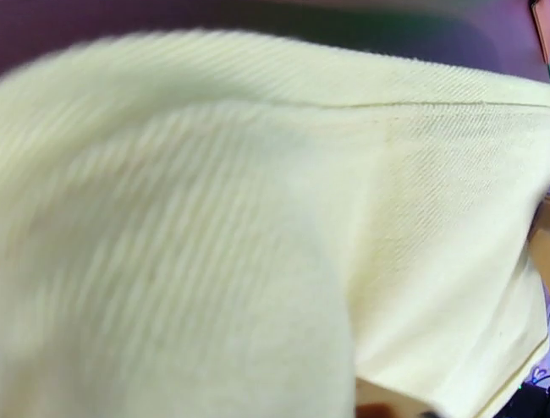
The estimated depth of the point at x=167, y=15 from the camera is 7.8 centimeters.
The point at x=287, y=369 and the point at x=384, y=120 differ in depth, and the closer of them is the point at x=287, y=369.
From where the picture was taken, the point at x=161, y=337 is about 5.3 centimeters away.
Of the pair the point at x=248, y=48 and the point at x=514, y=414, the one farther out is the point at x=514, y=414.
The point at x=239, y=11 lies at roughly 8.9 centimeters from the camera.
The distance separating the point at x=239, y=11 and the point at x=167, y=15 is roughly 2.2 centimeters.
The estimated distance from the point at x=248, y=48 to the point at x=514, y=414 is 57.5 centimeters.
